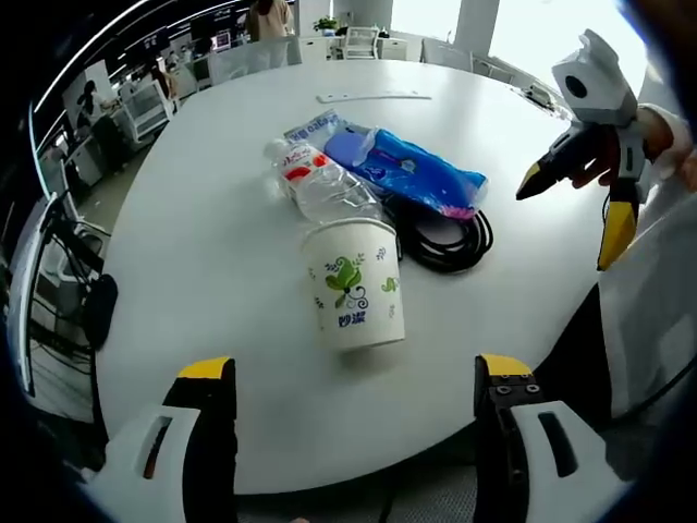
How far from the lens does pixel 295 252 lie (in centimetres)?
21.6

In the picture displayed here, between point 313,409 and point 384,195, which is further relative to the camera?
point 384,195

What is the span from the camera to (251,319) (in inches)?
7.06

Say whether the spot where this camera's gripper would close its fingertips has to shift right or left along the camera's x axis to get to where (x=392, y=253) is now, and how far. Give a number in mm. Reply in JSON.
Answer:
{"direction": "right", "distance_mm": 29}

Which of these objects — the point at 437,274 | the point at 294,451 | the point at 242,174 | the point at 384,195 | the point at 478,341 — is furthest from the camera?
the point at 242,174

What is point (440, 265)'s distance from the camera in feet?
0.675

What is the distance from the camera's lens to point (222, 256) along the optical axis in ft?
0.690

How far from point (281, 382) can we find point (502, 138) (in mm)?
593

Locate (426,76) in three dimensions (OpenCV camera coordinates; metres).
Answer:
(0.270, -0.689, 0.636)

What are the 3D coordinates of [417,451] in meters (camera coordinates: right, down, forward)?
(0.049, 0.151, 0.128)

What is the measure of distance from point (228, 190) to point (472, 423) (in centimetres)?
37.3

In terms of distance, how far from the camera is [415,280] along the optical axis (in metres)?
0.205

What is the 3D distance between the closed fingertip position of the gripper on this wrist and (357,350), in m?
0.052

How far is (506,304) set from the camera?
194mm

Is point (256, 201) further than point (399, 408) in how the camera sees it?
Yes

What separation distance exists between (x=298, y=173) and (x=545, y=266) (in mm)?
307

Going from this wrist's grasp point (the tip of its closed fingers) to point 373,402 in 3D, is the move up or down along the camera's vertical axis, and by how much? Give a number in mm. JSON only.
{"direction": "down", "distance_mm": 58}

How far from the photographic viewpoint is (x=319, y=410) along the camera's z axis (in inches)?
5.71

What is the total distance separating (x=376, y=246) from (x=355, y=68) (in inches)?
33.57

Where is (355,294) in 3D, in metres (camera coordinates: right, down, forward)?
(0.000, 0.021, 0.136)

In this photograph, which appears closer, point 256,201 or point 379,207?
point 379,207

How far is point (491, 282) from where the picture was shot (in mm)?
206

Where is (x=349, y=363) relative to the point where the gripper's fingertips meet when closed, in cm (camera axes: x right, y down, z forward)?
(-0.2, 3.1, 4.2)

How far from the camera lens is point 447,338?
0.583 feet

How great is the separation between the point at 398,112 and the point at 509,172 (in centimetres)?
24.9

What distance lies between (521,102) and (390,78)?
73.7 centimetres

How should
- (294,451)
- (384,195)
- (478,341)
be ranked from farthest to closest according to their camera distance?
1. (384,195)
2. (478,341)
3. (294,451)
